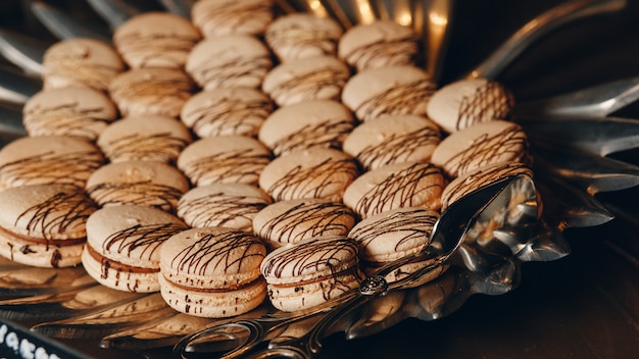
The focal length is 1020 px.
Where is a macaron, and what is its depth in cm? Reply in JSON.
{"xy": [212, 272], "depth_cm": 43.8}
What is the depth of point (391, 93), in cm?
55.8
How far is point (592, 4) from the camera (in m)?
0.568
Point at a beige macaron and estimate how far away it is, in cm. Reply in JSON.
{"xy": [302, 220], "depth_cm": 46.7}
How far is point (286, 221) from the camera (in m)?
0.468
